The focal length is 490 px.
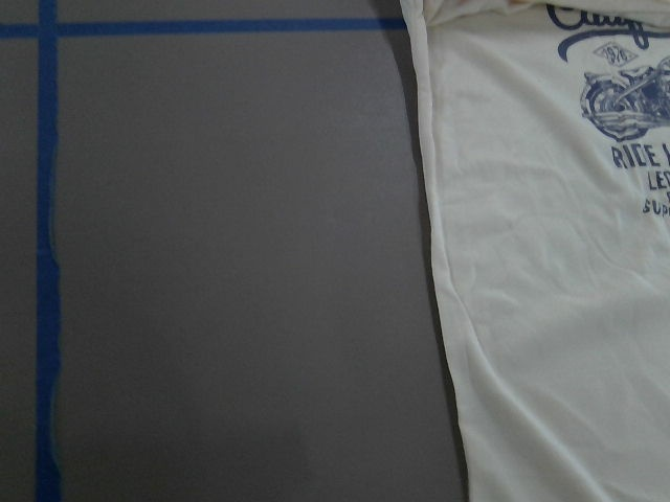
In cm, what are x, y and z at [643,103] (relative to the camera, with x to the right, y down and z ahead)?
(21.1, -10.3, 33.2)

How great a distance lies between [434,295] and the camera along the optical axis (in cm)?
25.8

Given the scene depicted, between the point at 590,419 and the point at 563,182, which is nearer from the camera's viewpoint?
the point at 590,419

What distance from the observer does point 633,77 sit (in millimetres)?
338

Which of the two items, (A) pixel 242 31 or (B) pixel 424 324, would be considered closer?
(B) pixel 424 324

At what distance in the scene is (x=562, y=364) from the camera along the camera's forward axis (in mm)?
257

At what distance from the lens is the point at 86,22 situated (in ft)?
0.917

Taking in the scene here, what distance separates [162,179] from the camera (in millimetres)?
256

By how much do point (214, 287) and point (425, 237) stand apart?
11.6cm

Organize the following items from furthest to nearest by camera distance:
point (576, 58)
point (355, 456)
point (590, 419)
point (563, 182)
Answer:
1. point (576, 58)
2. point (563, 182)
3. point (590, 419)
4. point (355, 456)

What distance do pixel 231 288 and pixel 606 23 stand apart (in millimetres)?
330

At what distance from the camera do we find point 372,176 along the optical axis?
0.276 metres

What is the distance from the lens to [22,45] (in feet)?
0.878

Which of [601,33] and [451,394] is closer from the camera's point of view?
[451,394]

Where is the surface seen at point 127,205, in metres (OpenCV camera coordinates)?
(-0.106, -0.025, 0.248)

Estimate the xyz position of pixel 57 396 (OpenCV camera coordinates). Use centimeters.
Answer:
(-12.3, 6.3, 21.4)

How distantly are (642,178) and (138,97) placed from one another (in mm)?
307

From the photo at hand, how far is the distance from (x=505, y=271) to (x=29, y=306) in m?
0.241

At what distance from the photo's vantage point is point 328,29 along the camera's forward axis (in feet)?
1.006

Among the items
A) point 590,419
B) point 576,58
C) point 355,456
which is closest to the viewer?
point 355,456

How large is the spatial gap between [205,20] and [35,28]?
3.72 inches

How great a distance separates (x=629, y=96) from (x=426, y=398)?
254mm

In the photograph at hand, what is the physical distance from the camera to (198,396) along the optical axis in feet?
0.734
